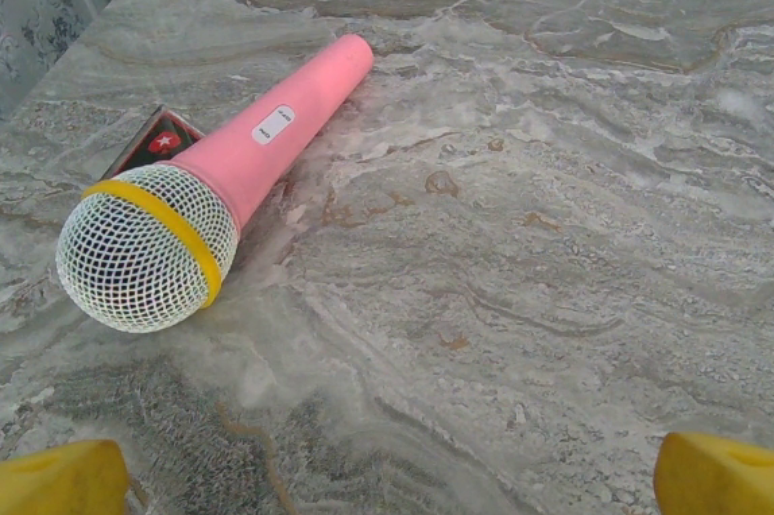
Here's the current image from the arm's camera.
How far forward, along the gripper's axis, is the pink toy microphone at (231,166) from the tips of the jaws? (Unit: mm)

about 115 mm

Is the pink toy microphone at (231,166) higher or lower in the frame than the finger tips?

higher

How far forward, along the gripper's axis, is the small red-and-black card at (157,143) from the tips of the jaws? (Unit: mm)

about 173 mm

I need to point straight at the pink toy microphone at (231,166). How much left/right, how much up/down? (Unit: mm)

left: 55 mm; up: 23 mm

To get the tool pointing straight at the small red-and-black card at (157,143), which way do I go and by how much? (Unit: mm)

left: 105 mm; up: 19 mm

